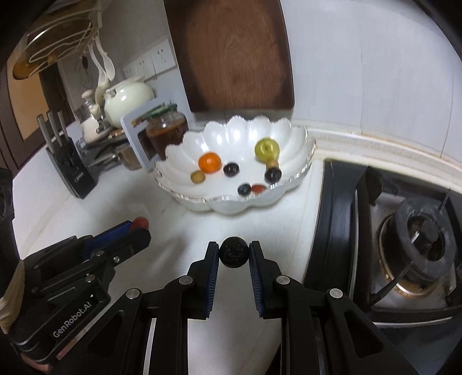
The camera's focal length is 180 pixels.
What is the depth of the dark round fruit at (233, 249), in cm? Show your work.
Real size ≈ 2.1 cm
Edges: (233, 236), (233, 268)
Size in pixels = 268 - 236 = 32 px
Depth = focal length · real size / size in pixels = 180 · 2.1 / 32 = 11.8 cm
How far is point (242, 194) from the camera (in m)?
0.278
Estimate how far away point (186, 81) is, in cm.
36.3
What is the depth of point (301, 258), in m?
0.196
